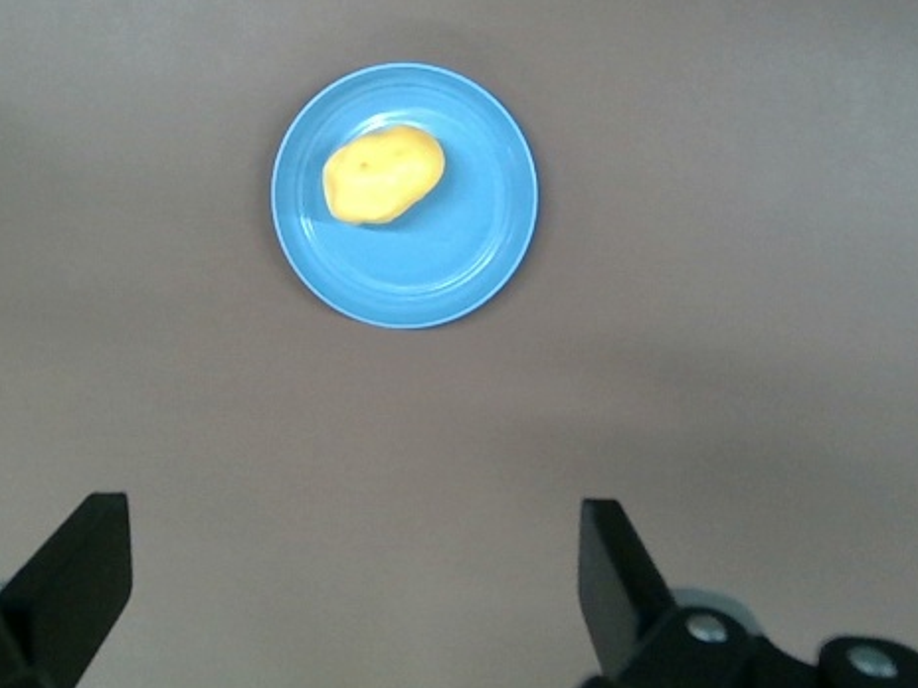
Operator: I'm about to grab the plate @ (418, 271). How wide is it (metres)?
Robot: 0.201 m
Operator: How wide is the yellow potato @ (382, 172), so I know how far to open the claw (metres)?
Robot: 0.062 m
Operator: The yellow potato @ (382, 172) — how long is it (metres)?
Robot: 0.091 m
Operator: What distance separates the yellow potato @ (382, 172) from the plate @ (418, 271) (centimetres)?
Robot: 9.4 cm
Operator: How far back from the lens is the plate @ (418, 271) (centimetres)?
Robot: 59.7 cm
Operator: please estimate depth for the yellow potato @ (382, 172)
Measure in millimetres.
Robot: 542 mm
